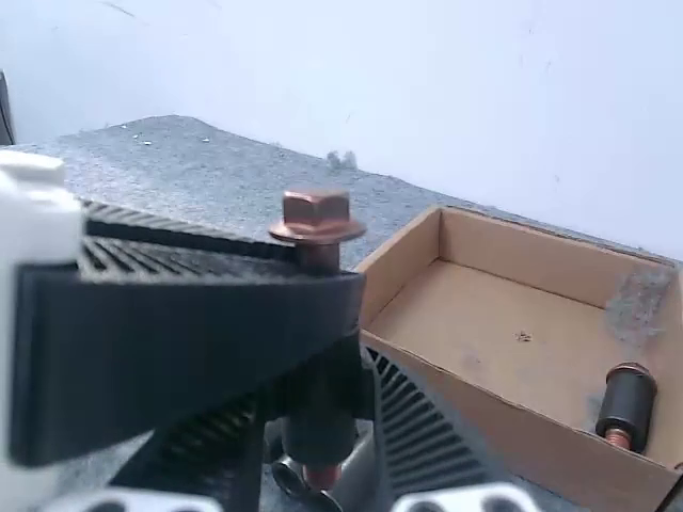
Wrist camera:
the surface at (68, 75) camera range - 77 cm.
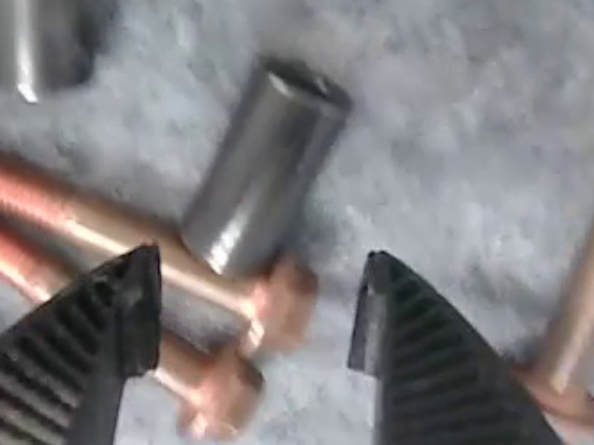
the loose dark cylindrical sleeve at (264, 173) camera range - 14 cm.
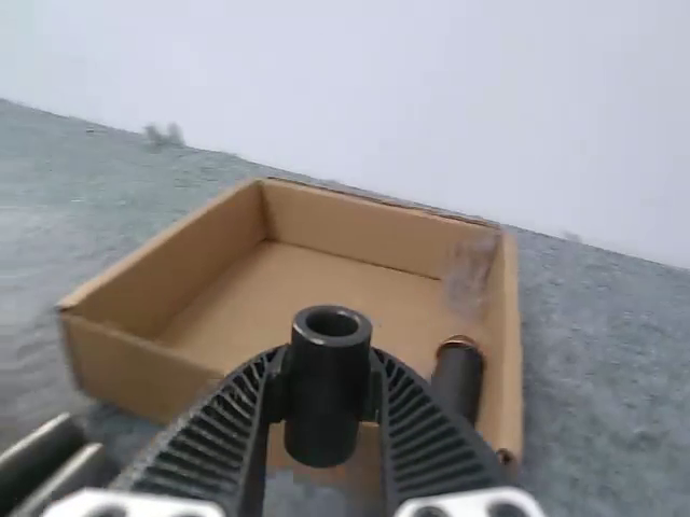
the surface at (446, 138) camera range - 39 cm.
